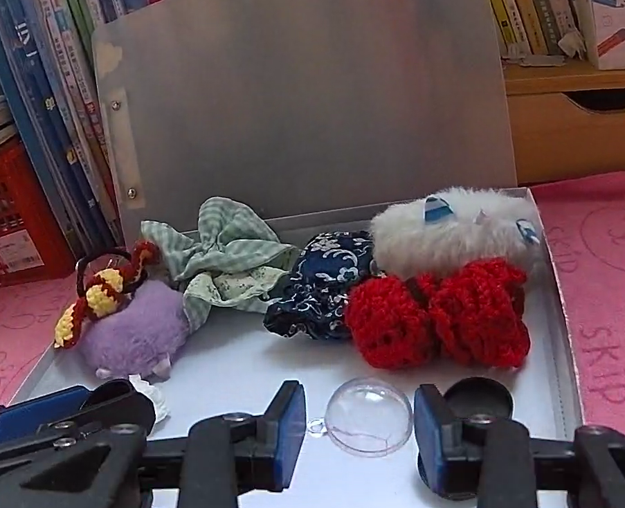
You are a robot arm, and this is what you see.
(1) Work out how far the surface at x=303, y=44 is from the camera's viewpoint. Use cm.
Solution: 34.8 cm
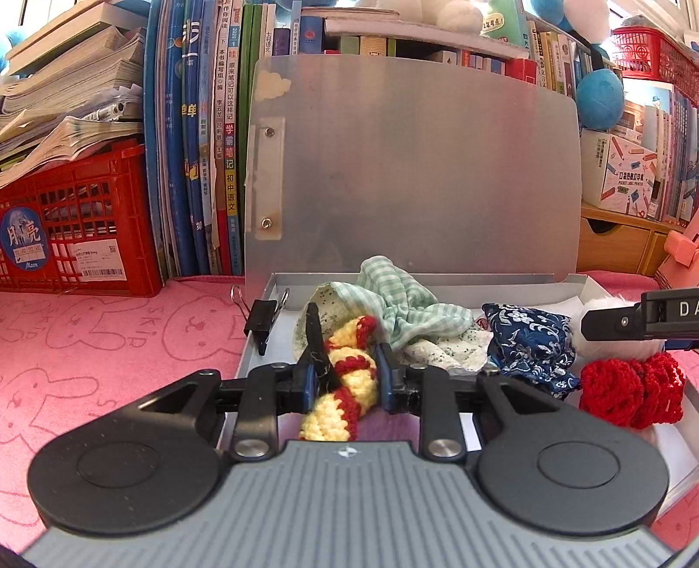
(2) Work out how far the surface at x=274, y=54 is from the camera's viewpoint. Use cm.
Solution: 23.2 cm
